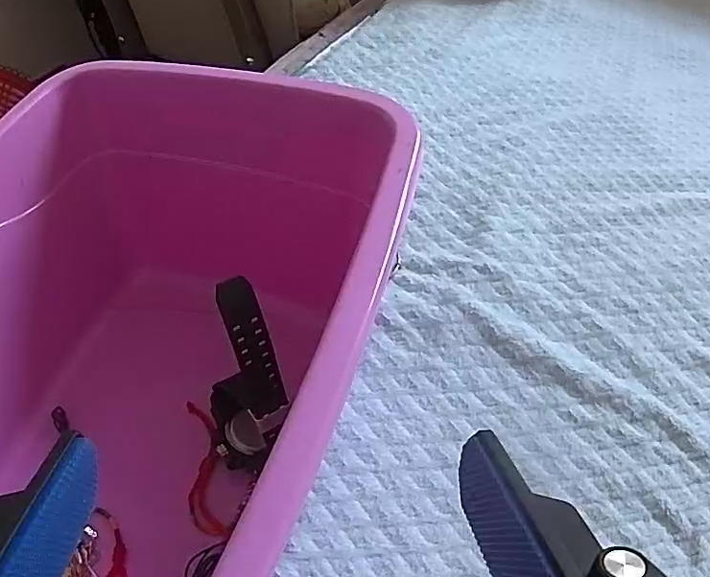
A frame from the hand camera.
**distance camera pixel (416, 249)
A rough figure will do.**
494 mm

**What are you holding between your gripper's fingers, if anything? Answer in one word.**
Nothing

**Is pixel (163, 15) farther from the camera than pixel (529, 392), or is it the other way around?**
pixel (163, 15)

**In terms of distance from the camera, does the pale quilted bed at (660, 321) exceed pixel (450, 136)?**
nope

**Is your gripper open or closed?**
My gripper is open.

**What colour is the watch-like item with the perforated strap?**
The watch-like item is black.

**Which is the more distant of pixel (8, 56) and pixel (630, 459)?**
pixel (8, 56)

